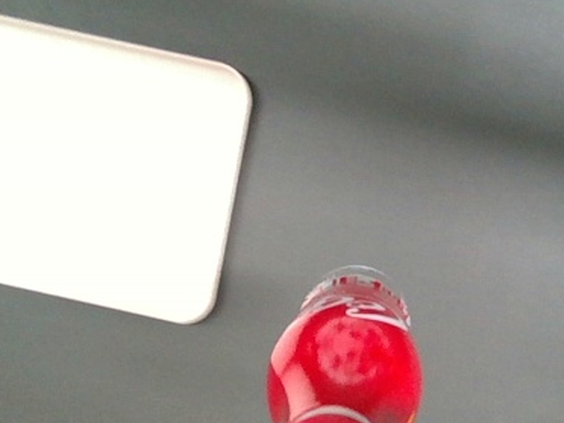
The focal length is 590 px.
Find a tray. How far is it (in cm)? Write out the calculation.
Position in the image: (55, 153)
Edges: (17, 287), (73, 32)
Span in pixels = sqrt((73 - 17)**2 + (287 - 32)**2) = 261 px
Physical span ~ 26.7 cm
Distance from the camera = focal length * physical span / span in pixels = 590 * 26.7 / 261 = 60.4 cm
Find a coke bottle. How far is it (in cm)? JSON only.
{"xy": [344, 367], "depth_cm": 16.2}
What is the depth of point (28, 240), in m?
0.601
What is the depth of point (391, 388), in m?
0.164
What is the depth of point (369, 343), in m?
0.169
